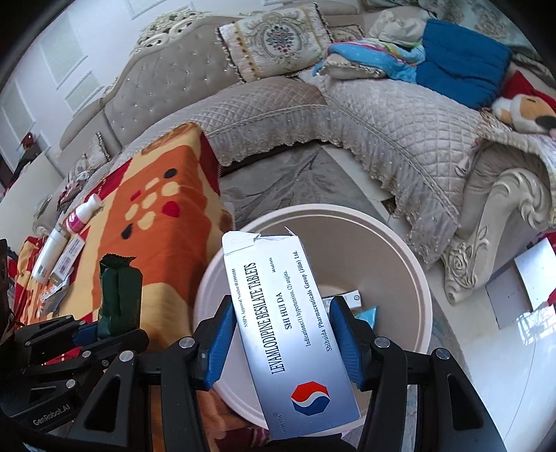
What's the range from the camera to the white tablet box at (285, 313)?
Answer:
Estimated at 102 mm.
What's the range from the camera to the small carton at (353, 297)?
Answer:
Estimated at 386 mm.
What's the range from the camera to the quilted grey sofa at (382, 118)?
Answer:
Estimated at 528 mm.
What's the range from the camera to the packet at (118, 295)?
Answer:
Estimated at 105 mm.
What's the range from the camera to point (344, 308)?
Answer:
Estimated at 102 mm.
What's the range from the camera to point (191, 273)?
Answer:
Estimated at 246 mm.
